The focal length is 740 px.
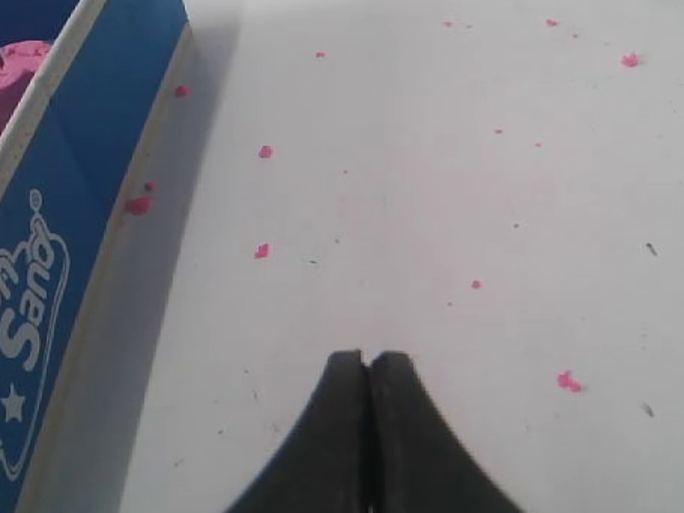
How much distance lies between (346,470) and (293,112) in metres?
0.336

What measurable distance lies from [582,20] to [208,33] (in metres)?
0.236

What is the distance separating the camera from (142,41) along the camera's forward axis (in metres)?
0.400

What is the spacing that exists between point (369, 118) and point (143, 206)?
4.85 inches

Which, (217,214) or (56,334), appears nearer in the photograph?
(56,334)

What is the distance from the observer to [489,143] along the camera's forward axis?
0.354 meters

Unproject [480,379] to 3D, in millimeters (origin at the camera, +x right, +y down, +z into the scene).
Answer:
(49, 43, 265)

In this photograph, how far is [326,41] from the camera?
0.450m

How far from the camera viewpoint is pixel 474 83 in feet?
1.282

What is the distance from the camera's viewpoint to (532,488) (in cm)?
23.6

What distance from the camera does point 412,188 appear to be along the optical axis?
1.119ft

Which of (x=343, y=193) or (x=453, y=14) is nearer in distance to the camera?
(x=343, y=193)

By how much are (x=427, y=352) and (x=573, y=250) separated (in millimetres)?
76

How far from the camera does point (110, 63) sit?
359 millimetres

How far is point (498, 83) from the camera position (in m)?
0.387

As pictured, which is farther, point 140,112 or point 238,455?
point 140,112

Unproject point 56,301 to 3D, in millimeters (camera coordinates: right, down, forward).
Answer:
(-110, 17, 292)

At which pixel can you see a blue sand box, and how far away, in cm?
[15, 288], 26.4 cm
